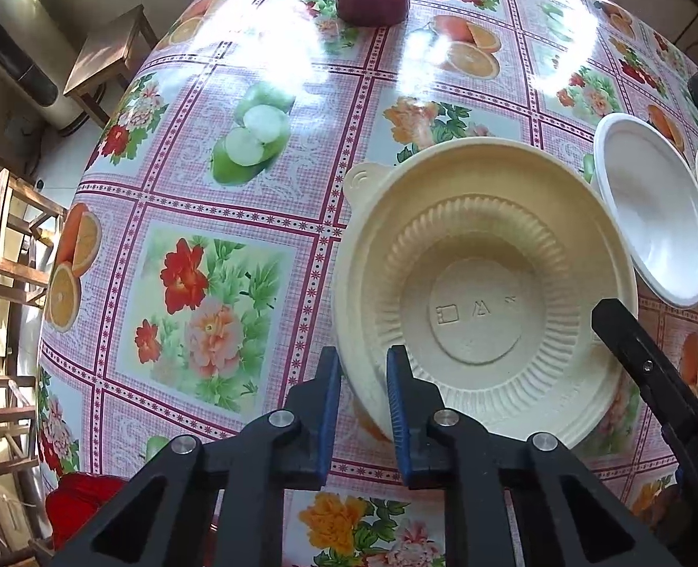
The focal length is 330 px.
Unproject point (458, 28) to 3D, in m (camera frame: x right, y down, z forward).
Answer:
(0.087, -0.207, 0.193)

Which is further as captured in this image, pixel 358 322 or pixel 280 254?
pixel 280 254

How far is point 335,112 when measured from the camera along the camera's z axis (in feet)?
0.581

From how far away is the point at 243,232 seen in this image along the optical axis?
164 mm

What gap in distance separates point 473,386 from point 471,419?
0.079 m

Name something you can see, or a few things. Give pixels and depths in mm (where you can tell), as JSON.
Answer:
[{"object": "cream ribbed bowl", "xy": [478, 289], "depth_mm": 150}, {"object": "white bowl", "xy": [652, 210]}]

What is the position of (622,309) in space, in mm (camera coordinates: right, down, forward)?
(114, 12, 100)

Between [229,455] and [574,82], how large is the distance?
1.053ft

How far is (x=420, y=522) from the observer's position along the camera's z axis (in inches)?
5.29

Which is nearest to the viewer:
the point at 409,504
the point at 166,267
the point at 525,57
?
the point at 409,504

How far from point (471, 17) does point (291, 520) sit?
384mm

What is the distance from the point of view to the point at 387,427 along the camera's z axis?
103mm

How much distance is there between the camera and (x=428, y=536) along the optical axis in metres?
0.132

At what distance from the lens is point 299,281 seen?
16.0cm

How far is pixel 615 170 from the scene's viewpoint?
150 mm

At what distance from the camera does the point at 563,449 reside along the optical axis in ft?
0.186

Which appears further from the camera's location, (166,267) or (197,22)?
(197,22)

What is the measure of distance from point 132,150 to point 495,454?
0.250 metres
